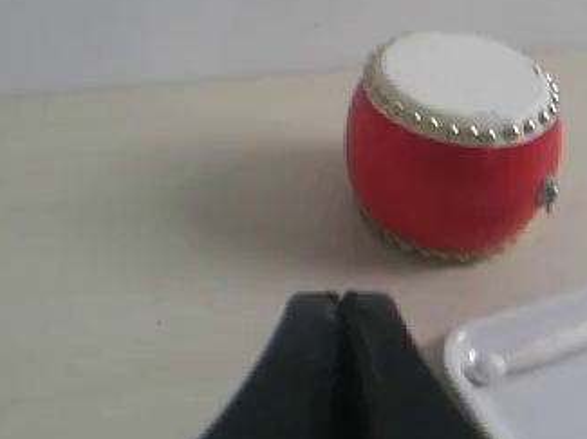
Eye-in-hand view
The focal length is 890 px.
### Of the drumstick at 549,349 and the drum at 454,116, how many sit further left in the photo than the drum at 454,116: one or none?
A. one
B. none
B. none

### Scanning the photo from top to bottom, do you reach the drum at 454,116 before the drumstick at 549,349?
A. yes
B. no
A. yes

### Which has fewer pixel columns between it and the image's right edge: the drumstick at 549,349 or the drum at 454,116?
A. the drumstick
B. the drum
A. the drumstick

